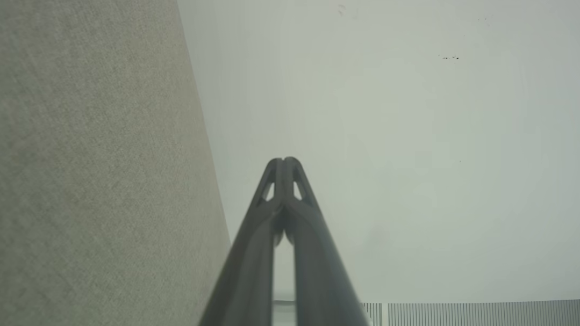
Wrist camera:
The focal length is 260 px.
Q: Guess how far the point at x=44, y=250 is from the lens. Use millimetres.
A: 143 millimetres
Q: Distance, the point at x=16, y=317 to the point at x=117, y=109, in millimetres?
A: 136 millimetres
Q: How far does the point at x=82, y=100 lie from the point of view of this shot, in millimetres?
A: 161 millimetres
